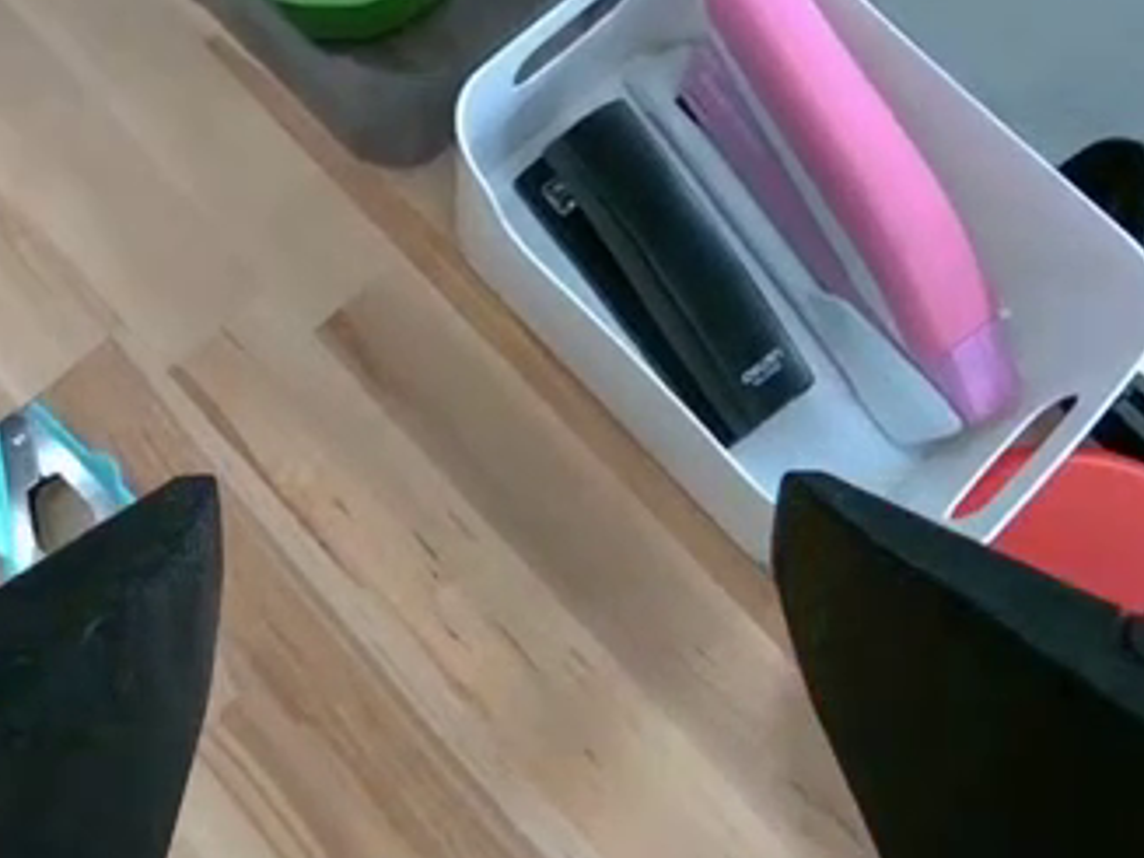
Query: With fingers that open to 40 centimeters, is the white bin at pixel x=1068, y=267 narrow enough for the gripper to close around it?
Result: yes
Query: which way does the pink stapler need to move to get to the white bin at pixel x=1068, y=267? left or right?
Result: right
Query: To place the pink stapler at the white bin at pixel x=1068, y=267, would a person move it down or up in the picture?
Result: down
